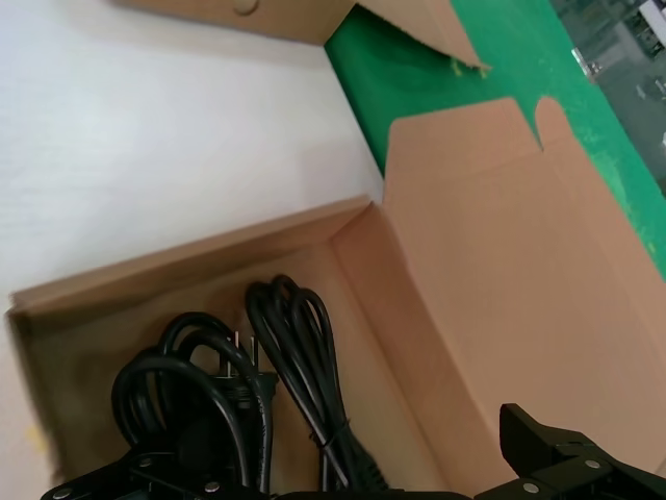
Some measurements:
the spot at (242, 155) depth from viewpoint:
10.6 inches
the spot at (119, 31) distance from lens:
10.1 inches
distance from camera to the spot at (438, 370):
9.4 inches
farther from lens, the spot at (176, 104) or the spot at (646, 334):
The spot at (646, 334)
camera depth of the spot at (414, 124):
10.4 inches
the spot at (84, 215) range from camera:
7.9 inches
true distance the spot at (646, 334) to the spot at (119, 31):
16.7 inches
